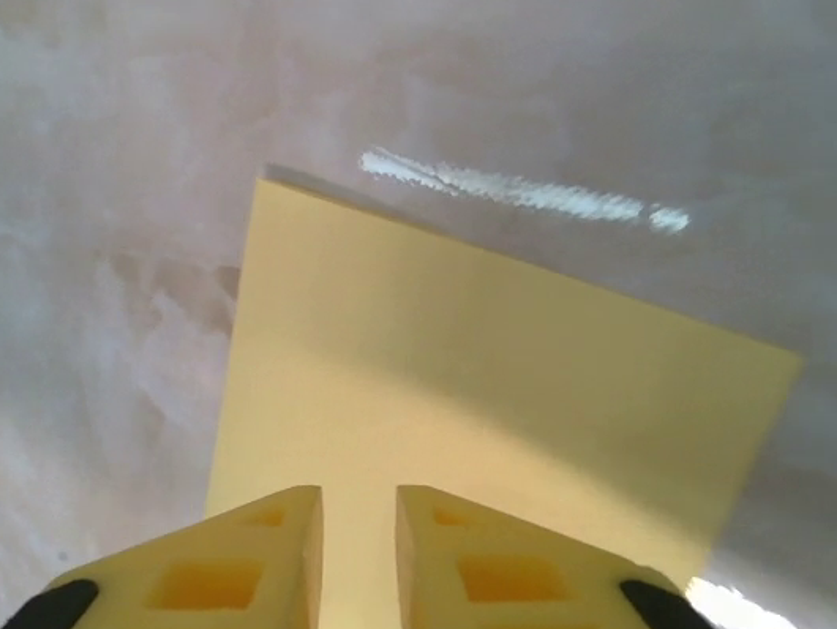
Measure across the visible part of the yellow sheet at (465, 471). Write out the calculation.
Real size ≈ 9.7 cm
Edges: (226, 392), (707, 552)
Size in the image = √((707 − 226)² + (552 − 392)²) = 507 px
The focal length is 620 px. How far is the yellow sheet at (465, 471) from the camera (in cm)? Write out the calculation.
Depth = focal length × real size / size in the image = 620 × 9.7 / 507 = 11.9 cm
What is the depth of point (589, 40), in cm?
9.1
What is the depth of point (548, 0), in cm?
9.3
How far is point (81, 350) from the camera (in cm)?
16.8
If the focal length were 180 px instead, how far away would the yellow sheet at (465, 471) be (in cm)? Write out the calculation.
Depth = focal length × real size / size in the image = 180 × 9.7 / 507 = 3.4 cm
